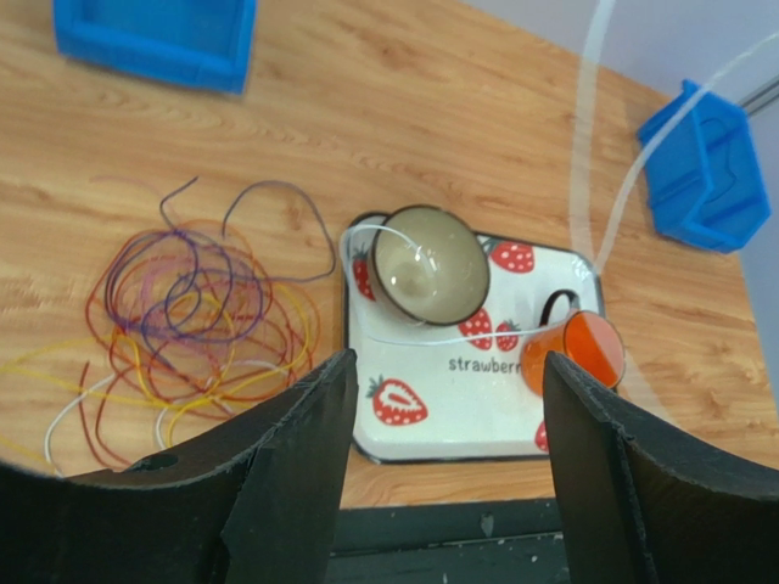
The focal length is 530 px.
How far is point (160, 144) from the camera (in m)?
0.501
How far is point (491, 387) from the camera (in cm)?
59.1
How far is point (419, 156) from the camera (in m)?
0.654
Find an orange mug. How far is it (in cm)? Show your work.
Location: (587, 340)
Edges: (525, 345), (619, 336)
Size in pixels = sqrt((619 - 525)^2 + (345 - 336)^2) = 94 px
Physical size: about 10.9 cm
Depth = focal length * physical size / size in pixels = 530 * 10.9 / 94 = 61.5 cm
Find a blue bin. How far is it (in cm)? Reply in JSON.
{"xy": [155, 48], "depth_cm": 46.9}
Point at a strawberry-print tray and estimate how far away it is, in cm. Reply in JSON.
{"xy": [450, 408], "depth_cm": 55.9}
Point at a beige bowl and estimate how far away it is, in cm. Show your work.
Location: (432, 276)
Edges: (385, 220), (476, 311)
Size in pixels = sqrt((476 - 385)^2 + (311 - 220)^2) = 129 px
Physical size: about 13.0 cm
Depth = focal length * physical size / size in pixels = 530 * 13.0 / 129 = 53.4 cm
